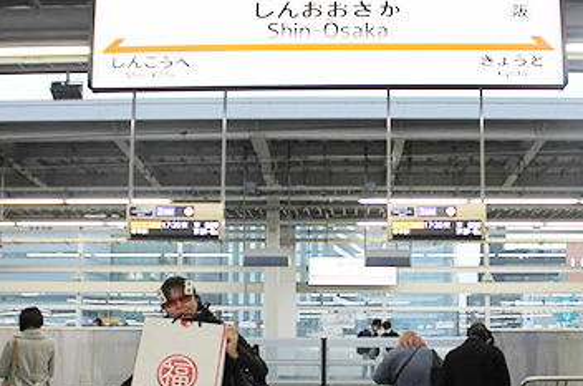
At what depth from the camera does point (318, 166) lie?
21.8 metres

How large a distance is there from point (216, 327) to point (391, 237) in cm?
1034

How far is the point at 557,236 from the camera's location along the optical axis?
26029 mm

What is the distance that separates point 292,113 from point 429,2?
10773mm

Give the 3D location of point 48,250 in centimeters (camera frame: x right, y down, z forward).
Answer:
(-755, 182, 2727)

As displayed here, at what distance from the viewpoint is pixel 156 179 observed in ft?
75.3

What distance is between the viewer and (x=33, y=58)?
9238 millimetres

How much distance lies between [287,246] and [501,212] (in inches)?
250

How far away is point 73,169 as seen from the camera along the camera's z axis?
22130mm

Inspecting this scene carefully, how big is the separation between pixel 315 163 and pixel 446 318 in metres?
7.70

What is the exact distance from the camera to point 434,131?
1729 centimetres

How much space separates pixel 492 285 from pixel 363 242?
432cm

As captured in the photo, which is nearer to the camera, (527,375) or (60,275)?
(527,375)

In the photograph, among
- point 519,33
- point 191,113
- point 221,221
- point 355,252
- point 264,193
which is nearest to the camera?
point 519,33

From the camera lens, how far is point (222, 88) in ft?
21.0

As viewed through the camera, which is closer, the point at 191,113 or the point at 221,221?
the point at 221,221

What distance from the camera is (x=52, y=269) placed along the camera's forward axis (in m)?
27.0

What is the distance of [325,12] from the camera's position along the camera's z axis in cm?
653

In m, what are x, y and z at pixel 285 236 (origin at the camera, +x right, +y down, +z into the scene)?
(-0.17, 1.32, 26.50)

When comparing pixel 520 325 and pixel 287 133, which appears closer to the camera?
pixel 287 133

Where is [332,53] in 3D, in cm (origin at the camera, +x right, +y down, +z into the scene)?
(30, -100, 642)

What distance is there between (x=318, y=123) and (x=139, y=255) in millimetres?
11315

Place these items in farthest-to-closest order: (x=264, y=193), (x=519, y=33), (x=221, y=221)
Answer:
(x=264, y=193) > (x=221, y=221) > (x=519, y=33)
